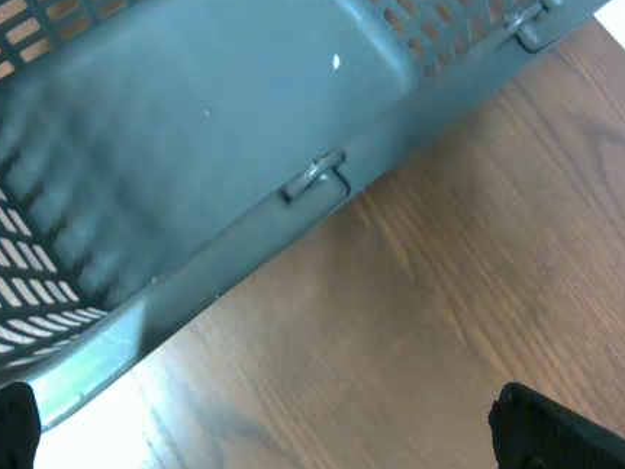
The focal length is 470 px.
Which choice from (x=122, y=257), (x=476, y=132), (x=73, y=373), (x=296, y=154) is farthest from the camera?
(x=476, y=132)

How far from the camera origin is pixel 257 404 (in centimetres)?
40.0

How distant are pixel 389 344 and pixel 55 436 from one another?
0.297 meters

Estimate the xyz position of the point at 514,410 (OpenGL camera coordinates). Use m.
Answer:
(0.037, -0.033, -0.091)

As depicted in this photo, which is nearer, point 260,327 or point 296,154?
point 260,327

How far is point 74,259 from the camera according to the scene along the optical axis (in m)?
0.392

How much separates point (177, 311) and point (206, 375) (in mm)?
280

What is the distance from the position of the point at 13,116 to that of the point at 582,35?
0.593 meters

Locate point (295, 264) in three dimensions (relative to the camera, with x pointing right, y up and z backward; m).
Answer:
(-0.017, -0.028, -0.430)

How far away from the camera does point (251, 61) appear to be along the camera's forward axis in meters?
0.460

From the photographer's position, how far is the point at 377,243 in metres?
0.450

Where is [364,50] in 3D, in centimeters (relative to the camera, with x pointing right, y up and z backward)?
(5.1, 18.5, -48.5)

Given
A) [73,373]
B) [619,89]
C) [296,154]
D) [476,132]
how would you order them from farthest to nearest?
[619,89] → [476,132] → [296,154] → [73,373]

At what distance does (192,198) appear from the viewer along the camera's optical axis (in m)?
0.423

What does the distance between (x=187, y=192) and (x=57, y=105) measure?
147 millimetres

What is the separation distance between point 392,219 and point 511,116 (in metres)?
0.174

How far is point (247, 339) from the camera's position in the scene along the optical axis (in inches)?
16.08

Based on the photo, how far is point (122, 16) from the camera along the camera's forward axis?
43.9 cm

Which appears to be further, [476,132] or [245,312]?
[476,132]

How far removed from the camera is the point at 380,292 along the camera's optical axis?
44.1 centimetres

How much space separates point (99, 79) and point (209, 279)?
1.209ft

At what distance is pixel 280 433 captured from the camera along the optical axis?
1.307ft

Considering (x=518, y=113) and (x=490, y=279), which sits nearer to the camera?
(x=490, y=279)
